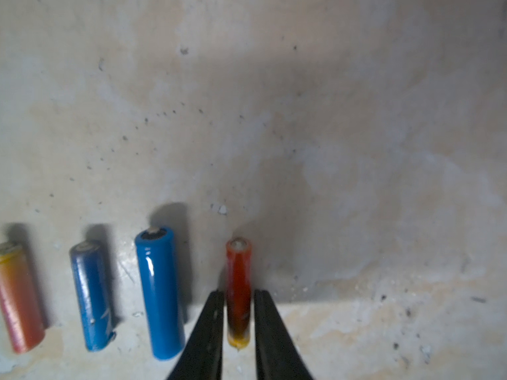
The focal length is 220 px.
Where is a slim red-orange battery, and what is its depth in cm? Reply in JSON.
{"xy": [238, 269], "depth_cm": 8.5}
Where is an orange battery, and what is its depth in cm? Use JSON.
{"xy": [14, 295], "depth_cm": 8.4}
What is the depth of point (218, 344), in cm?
7.9
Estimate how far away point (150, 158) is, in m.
0.083
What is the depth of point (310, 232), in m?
0.093
